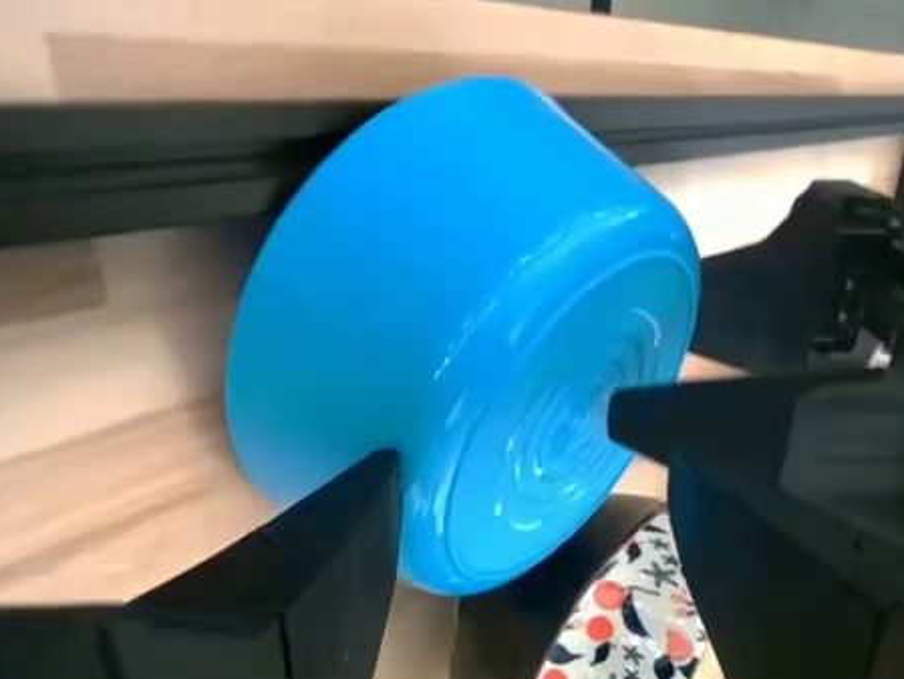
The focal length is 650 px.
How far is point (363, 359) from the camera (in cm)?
10.2
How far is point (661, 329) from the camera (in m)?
0.135
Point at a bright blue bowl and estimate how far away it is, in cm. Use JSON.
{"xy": [470, 293], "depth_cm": 9.8}
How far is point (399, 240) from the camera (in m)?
0.102
